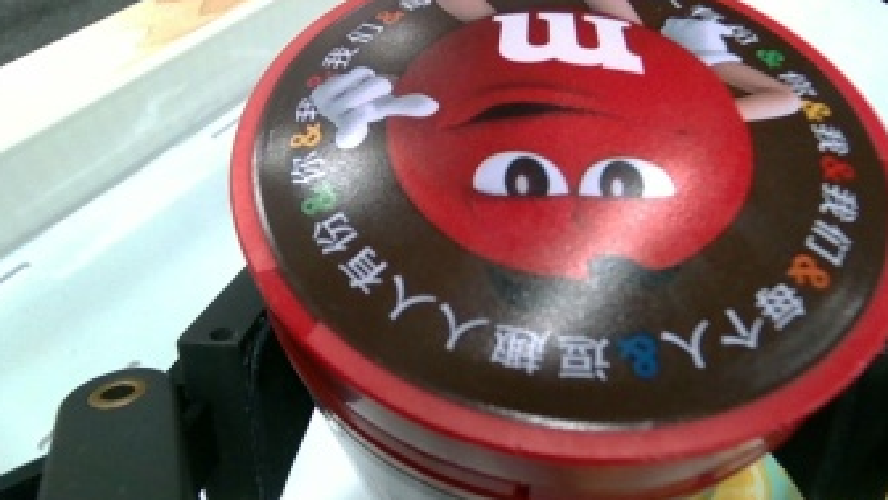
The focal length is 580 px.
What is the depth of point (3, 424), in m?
0.173
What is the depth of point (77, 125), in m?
0.194
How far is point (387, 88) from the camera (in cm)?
6.8
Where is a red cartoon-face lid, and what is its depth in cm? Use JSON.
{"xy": [574, 165], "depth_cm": 6.2}
